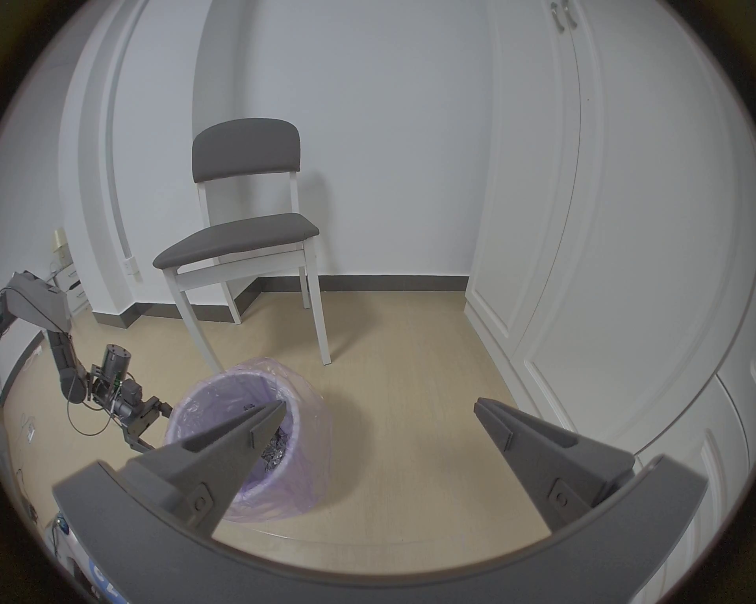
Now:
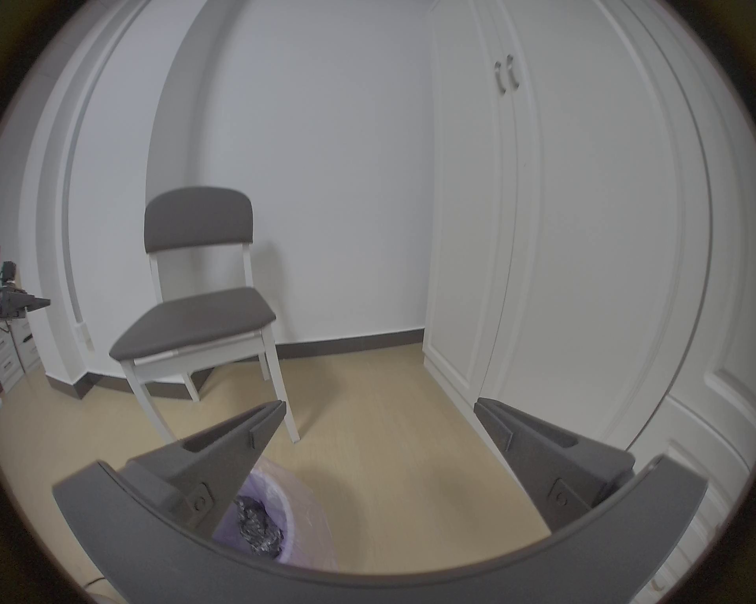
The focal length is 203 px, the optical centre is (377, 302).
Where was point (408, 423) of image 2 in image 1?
[439, 363]
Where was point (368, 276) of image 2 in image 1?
[416, 213]
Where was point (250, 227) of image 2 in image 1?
[297, 155]
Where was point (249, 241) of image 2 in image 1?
[296, 169]
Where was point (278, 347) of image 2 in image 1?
[320, 277]
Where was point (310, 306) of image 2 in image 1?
[355, 239]
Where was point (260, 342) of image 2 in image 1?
[301, 256]
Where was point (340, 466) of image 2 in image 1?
[365, 393]
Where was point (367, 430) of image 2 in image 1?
[397, 363]
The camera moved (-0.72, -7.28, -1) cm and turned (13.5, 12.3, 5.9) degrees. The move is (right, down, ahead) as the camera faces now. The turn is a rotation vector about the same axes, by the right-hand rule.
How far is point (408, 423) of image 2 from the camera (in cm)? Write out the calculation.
In image 1: (439, 363)
Lens distortion: too large to triangulate
Depth ≈ 64.0 cm
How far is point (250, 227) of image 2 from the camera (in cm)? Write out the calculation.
In image 1: (297, 155)
Lens distortion: too large to triangulate
Depth ≈ 62.2 cm
